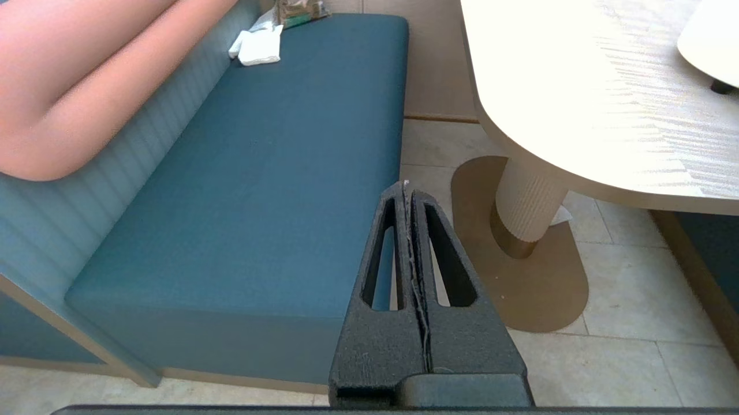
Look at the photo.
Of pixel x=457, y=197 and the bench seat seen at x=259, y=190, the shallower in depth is the bench seat seen at x=259, y=190.
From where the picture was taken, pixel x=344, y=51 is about 46.2 inches away.
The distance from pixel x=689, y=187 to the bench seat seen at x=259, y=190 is 26.0 inches.
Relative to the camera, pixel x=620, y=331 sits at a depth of 44.6 inches.
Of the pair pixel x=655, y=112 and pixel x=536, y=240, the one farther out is pixel x=536, y=240.
